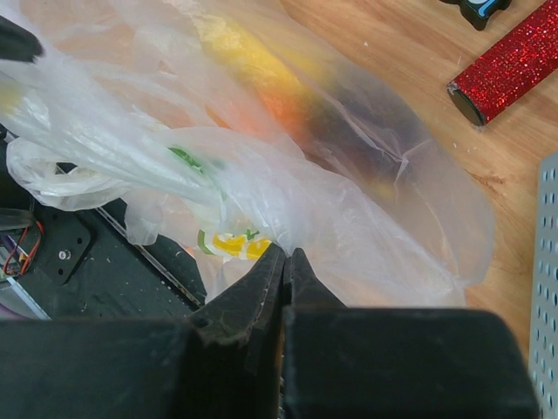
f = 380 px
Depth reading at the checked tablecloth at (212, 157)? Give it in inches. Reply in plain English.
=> The camera can't see the checked tablecloth from here.
